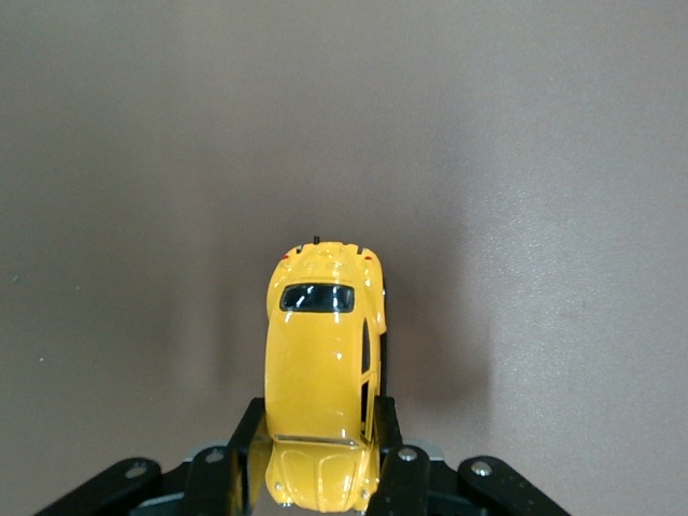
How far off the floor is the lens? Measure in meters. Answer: ~0.168 meters
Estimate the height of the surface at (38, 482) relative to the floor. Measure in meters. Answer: ~0.000 meters
